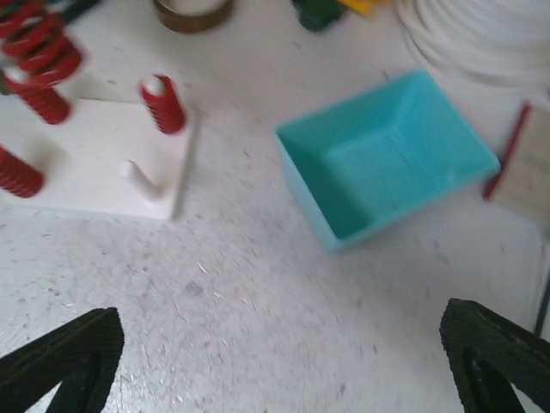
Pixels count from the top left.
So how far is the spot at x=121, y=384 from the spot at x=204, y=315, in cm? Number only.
8.0

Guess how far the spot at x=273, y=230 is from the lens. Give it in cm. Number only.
30.5

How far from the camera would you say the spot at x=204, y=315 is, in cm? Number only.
27.8

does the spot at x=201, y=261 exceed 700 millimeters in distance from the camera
no

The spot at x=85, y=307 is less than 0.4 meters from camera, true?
yes

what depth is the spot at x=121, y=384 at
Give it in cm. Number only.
25.9

